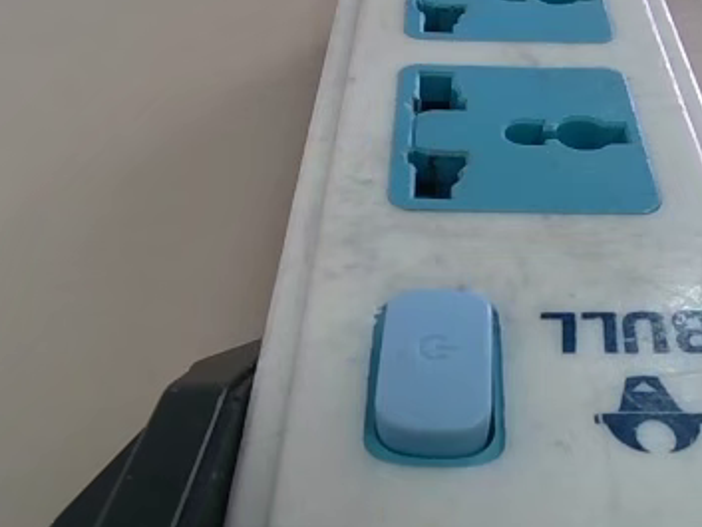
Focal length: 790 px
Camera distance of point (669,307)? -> About 79 mm.
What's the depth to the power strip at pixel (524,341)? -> About 77 mm.
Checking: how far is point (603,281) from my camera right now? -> About 82 mm.
